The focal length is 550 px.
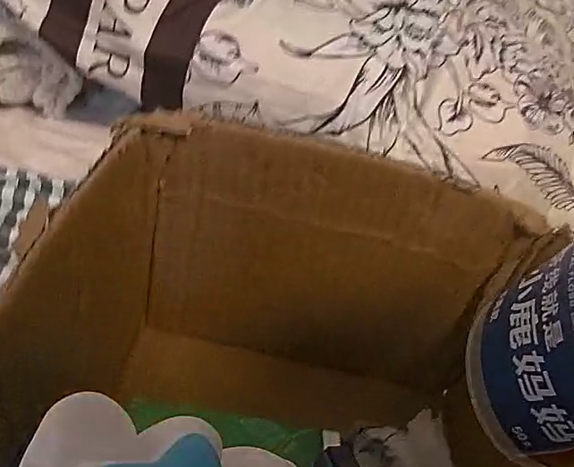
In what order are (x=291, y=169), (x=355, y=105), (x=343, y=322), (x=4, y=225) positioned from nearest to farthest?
1. (x=291, y=169)
2. (x=343, y=322)
3. (x=4, y=225)
4. (x=355, y=105)

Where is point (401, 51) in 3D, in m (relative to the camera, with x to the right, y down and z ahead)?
(0.104, -0.158, 0.454)

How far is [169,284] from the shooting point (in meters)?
0.311

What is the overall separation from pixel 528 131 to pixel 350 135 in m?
0.178

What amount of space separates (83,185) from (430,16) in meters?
0.398

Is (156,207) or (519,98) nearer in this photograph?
(156,207)

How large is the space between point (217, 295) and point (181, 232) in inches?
1.82

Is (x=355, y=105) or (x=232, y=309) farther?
(x=355, y=105)

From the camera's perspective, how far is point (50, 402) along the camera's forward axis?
183mm

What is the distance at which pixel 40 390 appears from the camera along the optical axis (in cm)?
17.3

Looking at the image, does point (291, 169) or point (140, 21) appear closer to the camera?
point (291, 169)

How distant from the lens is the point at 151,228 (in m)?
0.283

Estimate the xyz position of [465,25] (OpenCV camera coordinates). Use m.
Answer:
(0.178, -0.202, 0.490)

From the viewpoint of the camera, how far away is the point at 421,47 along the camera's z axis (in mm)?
463

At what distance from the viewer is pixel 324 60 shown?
429 millimetres

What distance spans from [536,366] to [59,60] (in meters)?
0.489

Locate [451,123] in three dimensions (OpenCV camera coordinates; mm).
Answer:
(146, -98, 461)

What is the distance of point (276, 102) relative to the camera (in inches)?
17.03

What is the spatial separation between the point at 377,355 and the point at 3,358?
0.770ft

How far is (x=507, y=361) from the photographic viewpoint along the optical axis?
0.448ft

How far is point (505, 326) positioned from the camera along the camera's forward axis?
0.457ft

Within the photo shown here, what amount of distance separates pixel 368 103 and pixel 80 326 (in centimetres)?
31.3

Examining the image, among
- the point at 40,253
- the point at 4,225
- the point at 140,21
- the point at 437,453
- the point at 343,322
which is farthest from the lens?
the point at 140,21
